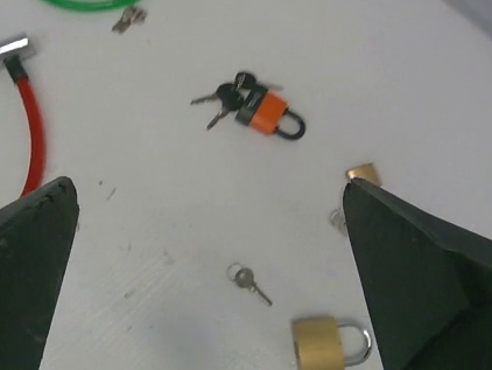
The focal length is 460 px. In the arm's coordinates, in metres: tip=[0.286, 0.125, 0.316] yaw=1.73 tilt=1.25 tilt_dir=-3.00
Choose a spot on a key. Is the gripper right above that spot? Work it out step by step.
Key: at (244, 278)
Where the gripper would land: (194, 267)
Offset right in the picture ~ 0.047 m
Offset up in the picture ~ -0.009 m
Picture right, in the arm's axes = (cos(yaw), sin(yaw)) = (cos(1.73), sin(1.73)) = (-0.159, 0.987)
Picture up, in the arm's axes = (-sin(yaw), cos(yaw)) = (-0.987, -0.159)
Move = offset right * picture right + offset up * picture up = 0.047 * (-0.159, 0.987) + (-0.009) * (-0.987, -0.159) = (0.001, 0.048) m
New position = tip + move = (0.286, 0.125) + (0.001, 0.048) = (0.287, 0.173) m
Length of the move = sqrt(0.001**2 + 0.048**2) = 0.048 m
Lined up (within 0.02 m)? 0.048 >= 0.02, so no
